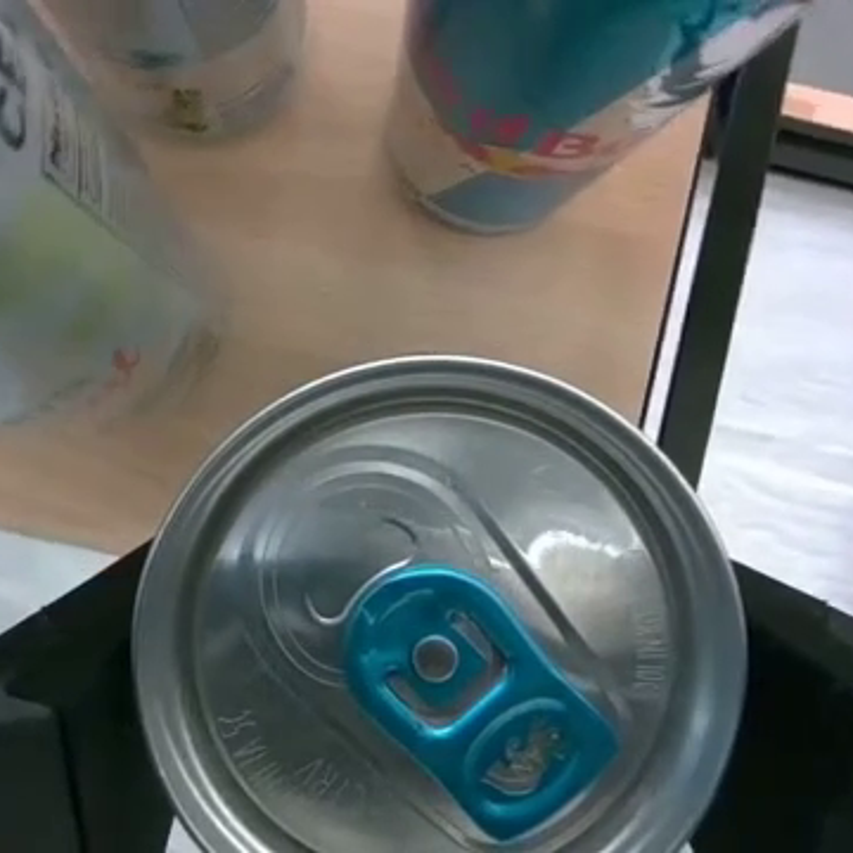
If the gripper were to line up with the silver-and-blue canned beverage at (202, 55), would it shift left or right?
For the silver-and-blue canned beverage at (202, 55), it's left.
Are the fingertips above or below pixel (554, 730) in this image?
In the image, the fingertips are above pixel (554, 730).
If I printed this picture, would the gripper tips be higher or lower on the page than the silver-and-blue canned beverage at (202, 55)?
In the picture, the gripper tips appear lower than the silver-and-blue canned beverage at (202, 55).
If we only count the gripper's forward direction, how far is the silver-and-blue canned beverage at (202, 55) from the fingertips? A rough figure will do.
0.07 metres more.
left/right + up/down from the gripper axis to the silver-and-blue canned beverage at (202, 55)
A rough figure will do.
Go 0.04 metres to the left and 0.07 metres up.
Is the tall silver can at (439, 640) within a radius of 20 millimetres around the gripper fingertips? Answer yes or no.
No.
